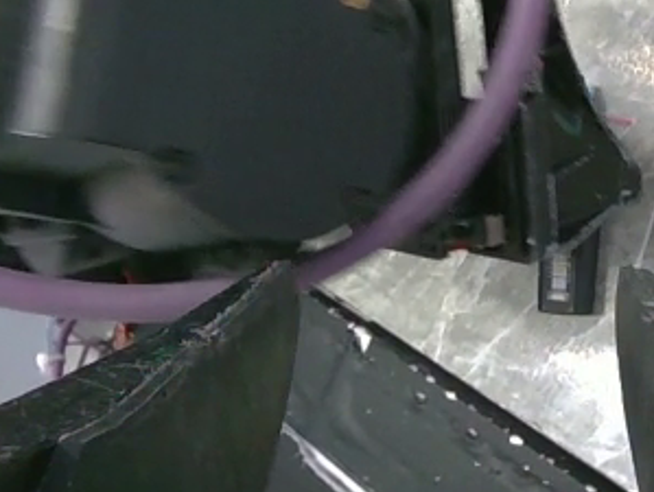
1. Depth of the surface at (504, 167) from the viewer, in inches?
Depth: 9.6in.
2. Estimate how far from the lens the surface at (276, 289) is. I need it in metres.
Its depth is about 0.140m.
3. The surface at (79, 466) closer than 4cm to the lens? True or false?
False
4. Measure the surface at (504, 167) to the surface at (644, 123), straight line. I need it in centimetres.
Just about 11.7cm.
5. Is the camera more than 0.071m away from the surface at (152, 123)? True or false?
True
